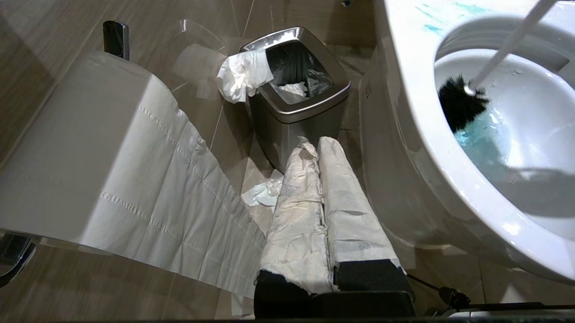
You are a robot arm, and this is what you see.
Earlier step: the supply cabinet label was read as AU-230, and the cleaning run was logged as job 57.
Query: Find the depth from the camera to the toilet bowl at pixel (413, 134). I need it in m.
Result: It's 0.407 m away.
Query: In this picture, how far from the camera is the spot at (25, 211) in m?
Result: Looks like 0.126 m.
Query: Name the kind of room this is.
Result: A bathroom
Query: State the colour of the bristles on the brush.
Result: The bristles are black.
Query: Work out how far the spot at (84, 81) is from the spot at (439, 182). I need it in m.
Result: Somewhere around 0.372 m.
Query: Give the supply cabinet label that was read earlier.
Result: AU-230
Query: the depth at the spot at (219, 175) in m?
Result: The spot at (219, 175) sits about 0.285 m away.
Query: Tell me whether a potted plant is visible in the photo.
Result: No, there isn't one.
